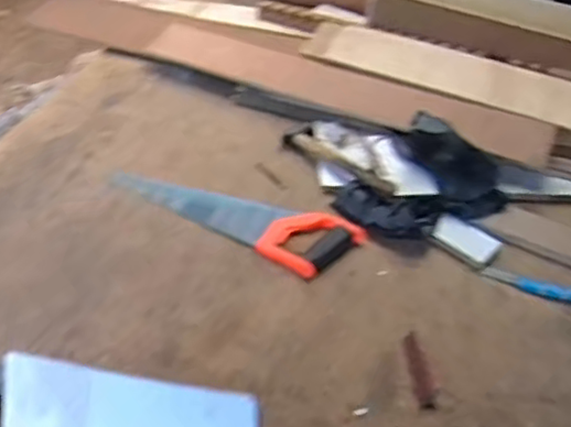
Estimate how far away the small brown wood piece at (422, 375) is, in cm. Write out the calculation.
Opposite edges: (410, 331), (429, 410)
True size ~ 10.5 cm
Size in pixels = sqrt((429 - 410)**2 + (410 - 331)**2) = 81 px
Focal length ~ 670 px
Depth = focal length * true size / size in pixels = 670 * 10.5 / 81 = 86.9 cm
